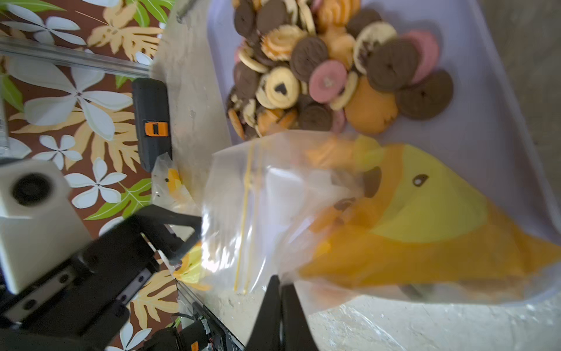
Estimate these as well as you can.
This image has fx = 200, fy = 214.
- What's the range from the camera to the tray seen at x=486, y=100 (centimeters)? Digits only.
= 11.2
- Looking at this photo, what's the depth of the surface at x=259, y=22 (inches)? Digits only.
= 7.5
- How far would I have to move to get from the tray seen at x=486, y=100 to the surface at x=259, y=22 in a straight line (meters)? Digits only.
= 0.186
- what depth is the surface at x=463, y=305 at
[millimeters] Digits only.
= 133
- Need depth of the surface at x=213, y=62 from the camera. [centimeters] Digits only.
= 34.7
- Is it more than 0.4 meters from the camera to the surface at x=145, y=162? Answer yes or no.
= Yes.
